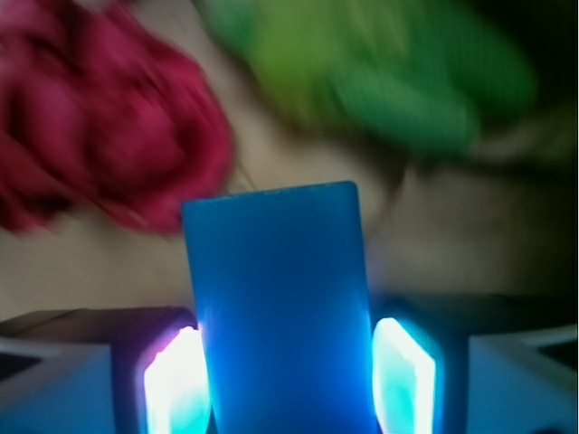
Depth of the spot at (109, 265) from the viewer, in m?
0.099 m
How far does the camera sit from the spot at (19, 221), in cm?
6.2 cm
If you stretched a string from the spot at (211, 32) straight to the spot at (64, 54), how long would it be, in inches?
1.9 in
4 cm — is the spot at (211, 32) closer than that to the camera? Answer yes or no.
no
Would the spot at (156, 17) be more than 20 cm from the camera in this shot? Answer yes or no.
no
